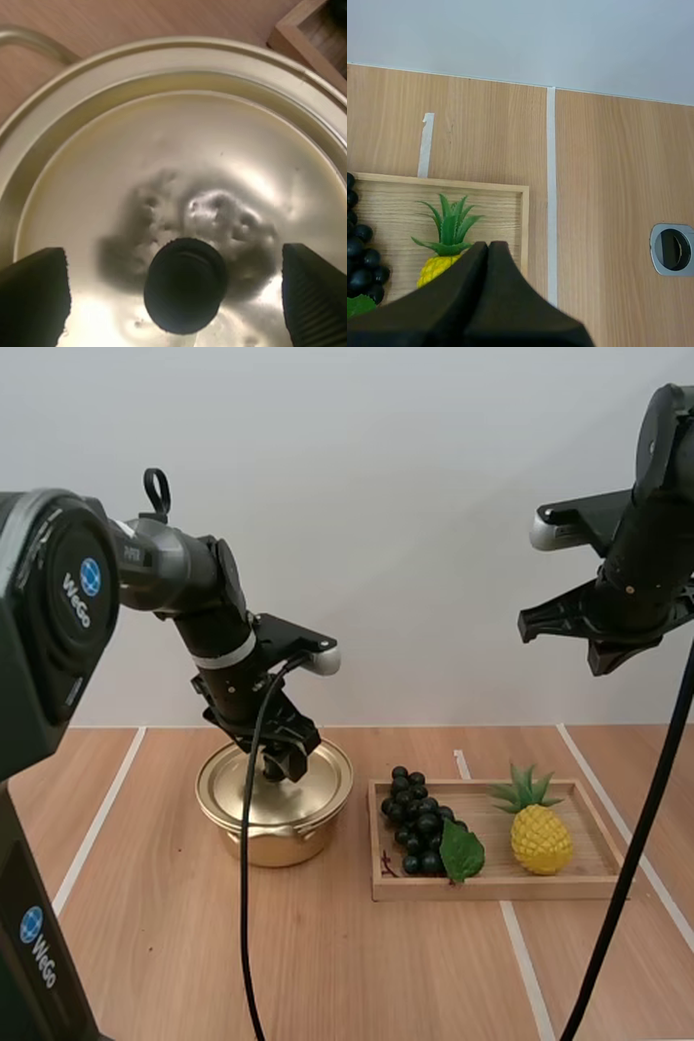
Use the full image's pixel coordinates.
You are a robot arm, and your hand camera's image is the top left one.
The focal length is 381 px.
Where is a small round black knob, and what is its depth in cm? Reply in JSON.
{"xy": [184, 284], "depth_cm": 11.2}
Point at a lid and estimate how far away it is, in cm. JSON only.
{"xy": [193, 154], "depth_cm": 14.0}
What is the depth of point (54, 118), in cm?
13.6
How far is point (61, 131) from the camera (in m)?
0.138
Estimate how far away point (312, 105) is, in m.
0.140
